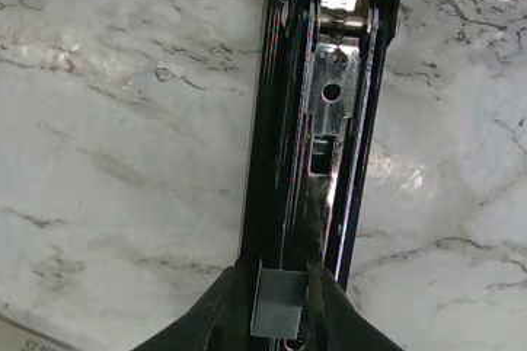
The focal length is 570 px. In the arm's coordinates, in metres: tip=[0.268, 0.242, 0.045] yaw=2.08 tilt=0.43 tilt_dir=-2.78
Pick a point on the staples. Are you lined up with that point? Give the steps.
Staples: at (278, 299)
Spot straight below the gripper: (276, 270)
Gap right in the picture ≈ 0.000 m
Gap up in the picture ≈ -0.008 m
Picture right, in the arm's axes = (cos(yaw), sin(yaw)) = (cos(2.08), sin(2.08)) = (-0.487, 0.873)
Picture up, in the arm's axes = (-sin(yaw), cos(yaw)) = (-0.873, -0.487)
Move = gap right * picture right + gap up * picture up = 0.000 * (-0.487, 0.873) + (-0.008) * (-0.873, -0.487) = (0.007, 0.004) m
Goal = tip + move = (0.268, 0.242) + (0.007, 0.004) = (0.275, 0.246) m
Distance to move = sqrt(0.007^2 + 0.004^2) = 0.008 m
Lined up (within 0.02 m)? 0.008 < 0.02, so yes
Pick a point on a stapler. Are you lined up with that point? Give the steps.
Stapler: at (334, 72)
Spot straight below the gripper: (276, 270)
Gap right in the picture ≈ 0.014 m
Gap up in the picture ≈ 0.053 m
Picture right, in the arm's axes = (cos(yaw), sin(yaw)) = (cos(2.08), sin(2.08)) = (-0.487, 0.873)
Picture up, in the arm's axes = (-sin(yaw), cos(yaw)) = (-0.873, -0.487)
Move = gap right * picture right + gap up * picture up = 0.014 * (-0.487, 0.873) + 0.053 * (-0.873, -0.487) = (-0.053, -0.014) m
Goal = tip + move = (0.268, 0.242) + (-0.053, -0.014) = (0.215, 0.228) m
Distance to move = sqrt((-0.053)^2 + (-0.014)^2) = 0.055 m
Lined up (within 0.02 m)? 0.055 >= 0.02, so no
